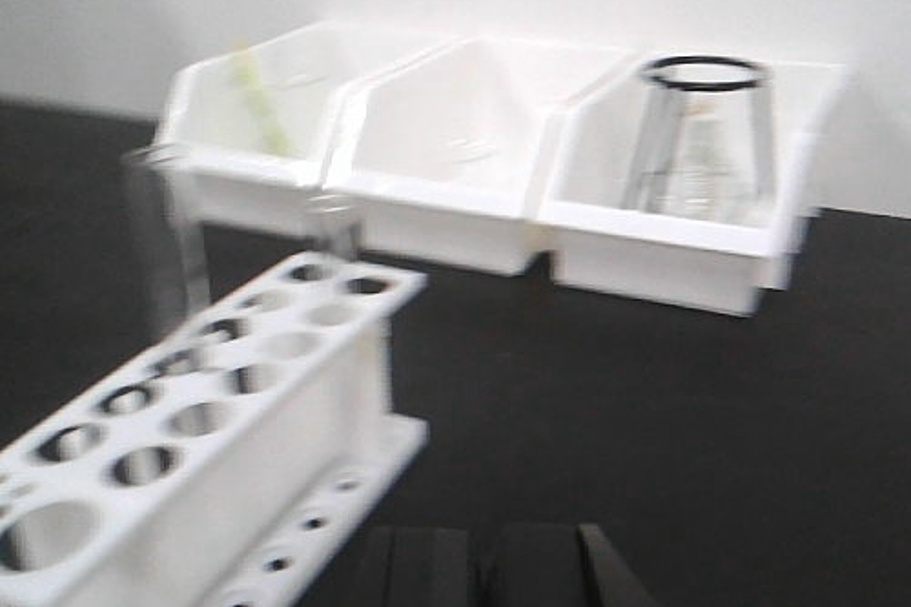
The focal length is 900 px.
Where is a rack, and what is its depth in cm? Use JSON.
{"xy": [172, 489], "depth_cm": 30.0}
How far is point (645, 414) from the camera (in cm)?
51.5
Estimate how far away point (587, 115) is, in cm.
59.7
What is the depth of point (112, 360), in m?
0.581
